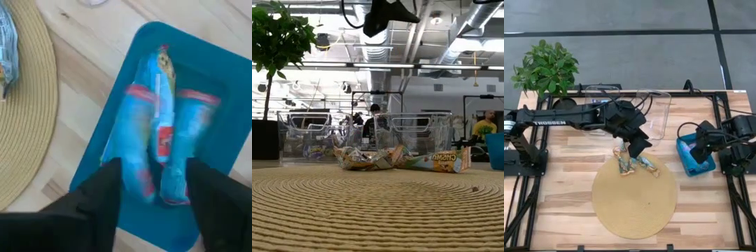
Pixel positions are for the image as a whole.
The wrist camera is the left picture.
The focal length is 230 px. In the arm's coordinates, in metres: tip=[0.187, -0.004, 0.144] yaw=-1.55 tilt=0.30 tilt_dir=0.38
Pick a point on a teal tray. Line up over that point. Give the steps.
Teal tray: pixel (244, 70)
Spot straight below the gripper: (156, 137)
Gap right in the image ≈ 0.077 m
Gap up in the image ≈ 0.063 m
Image right, in the arm's axes = (cos(yaw), sin(yaw)) = (cos(-1.55), sin(-1.55)) = (0.021, -1.000)
Image up, in the arm's axes = (-sin(yaw), cos(yaw)) = (1.000, 0.021)
Move = gap right · image right + gap up · image up = 0.077 · (0.021, -1.000) + 0.063 · (1.000, 0.021) = (0.065, -0.076) m
Target = tip + move = (0.187, -0.004) + (0.065, -0.076) = (0.252, -0.080) m
Length of the move = √(0.065² + (-0.076)²) = 0.100 m
Lined up already (within 0.02 m)? 0.100 ≥ 0.02, so no
